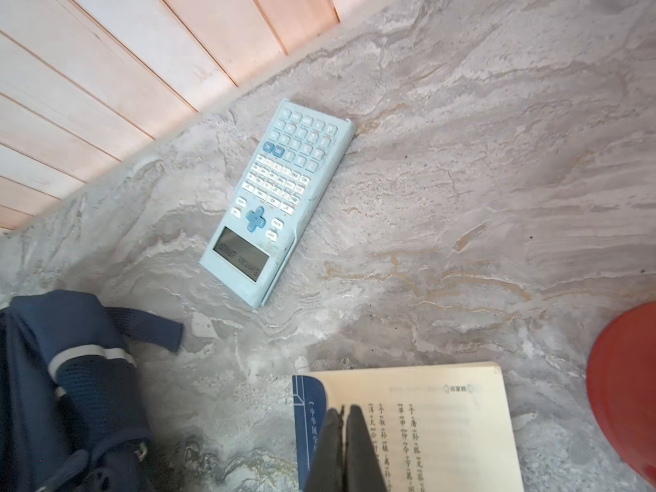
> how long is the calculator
15.9cm.
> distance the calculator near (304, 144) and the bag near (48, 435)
27.8cm.
